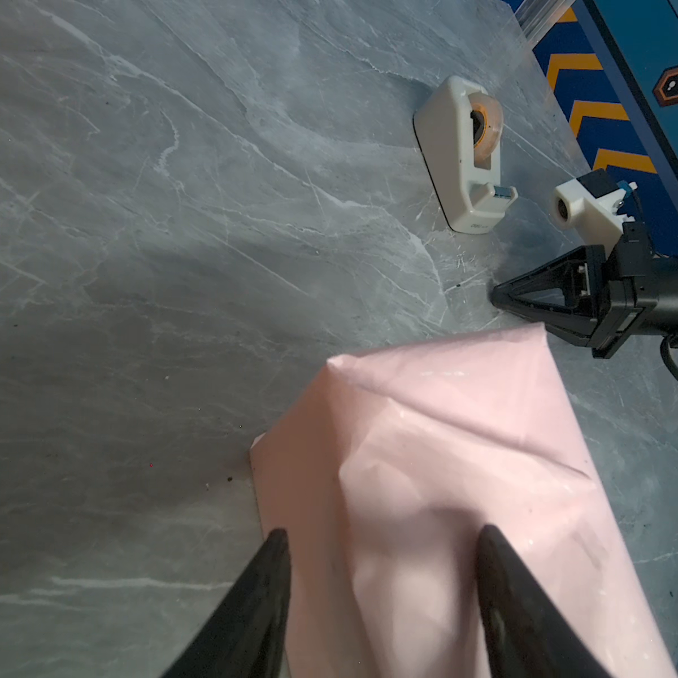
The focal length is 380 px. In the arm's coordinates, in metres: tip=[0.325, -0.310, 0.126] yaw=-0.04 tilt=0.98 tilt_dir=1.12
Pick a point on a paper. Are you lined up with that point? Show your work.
Paper: pixel (429, 441)
Spot straight below the gripper: (381, 552)
Gap right in the picture ≈ 0.004 m
Gap up in the picture ≈ 0.023 m
Picture right, in the arm's axes = (cos(yaw), sin(yaw)) = (cos(-0.04), sin(-0.04)) = (0.999, -0.040)
Picture up, in the arm's axes = (-sin(yaw), cos(yaw)) = (0.040, 0.999)
Move = gap right * picture right + gap up * picture up = 0.004 * (0.999, -0.040) + 0.023 * (0.040, 0.999) = (0.005, 0.023) m
Goal = tip + move = (0.325, -0.310) + (0.005, 0.023) = (0.330, -0.287) m
Length of the move = sqrt(0.005^2 + 0.023^2) = 0.024 m
Lined up (within 0.02 m)? 0.024 >= 0.02, so no
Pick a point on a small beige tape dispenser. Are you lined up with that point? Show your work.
Small beige tape dispenser: pixel (460, 118)
Spot straight below the gripper: (381, 552)
Gap right in the picture ≈ 0.118 m
Gap up in the picture ≈ 0.282 m
Picture right, in the arm's axes = (cos(yaw), sin(yaw)) = (cos(-0.04), sin(-0.04)) = (0.999, -0.040)
Picture up, in the arm's axes = (-sin(yaw), cos(yaw)) = (0.040, 0.999)
Move = gap right * picture right + gap up * picture up = 0.118 * (0.999, -0.040) + 0.282 * (0.040, 0.999) = (0.129, 0.277) m
Goal = tip + move = (0.325, -0.310) + (0.129, 0.277) = (0.454, -0.033) m
Length of the move = sqrt(0.129^2 + 0.277^2) = 0.306 m
Lined up (within 0.02 m)? 0.306 >= 0.02, so no
